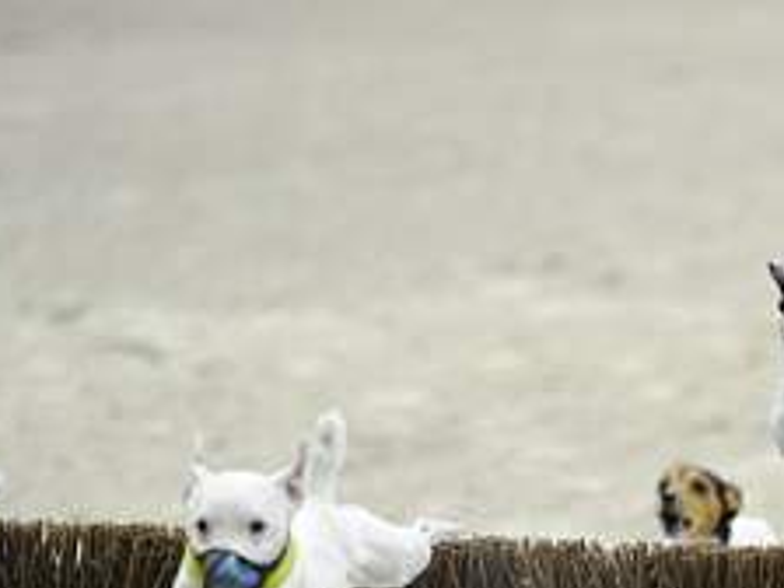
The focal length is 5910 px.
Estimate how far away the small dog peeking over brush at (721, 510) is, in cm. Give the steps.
Opposite edges: (656, 523), (773, 530)
Actual span across the view ~ 34.0 cm
Apparent span = sqrt((773 - 656)**2 + (530 - 523)**2) = 117 px
Distance from the camera = focal length * actual span / apparent span = 5910 * 34.0 / 117 = 1717.4 cm
